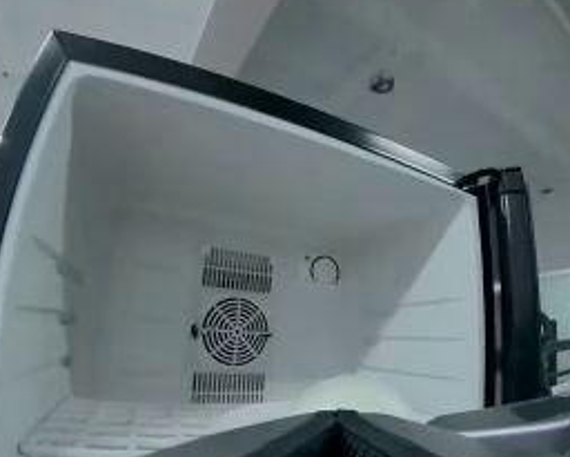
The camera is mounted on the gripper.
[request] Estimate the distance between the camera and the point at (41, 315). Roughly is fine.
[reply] 20cm.
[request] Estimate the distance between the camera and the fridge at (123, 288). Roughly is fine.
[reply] 35cm.
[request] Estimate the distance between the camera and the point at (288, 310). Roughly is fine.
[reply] 41cm.
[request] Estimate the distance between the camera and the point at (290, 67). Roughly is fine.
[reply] 291cm.
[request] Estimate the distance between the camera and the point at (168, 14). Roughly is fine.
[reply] 251cm.
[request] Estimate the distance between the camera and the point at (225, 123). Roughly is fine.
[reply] 23cm.
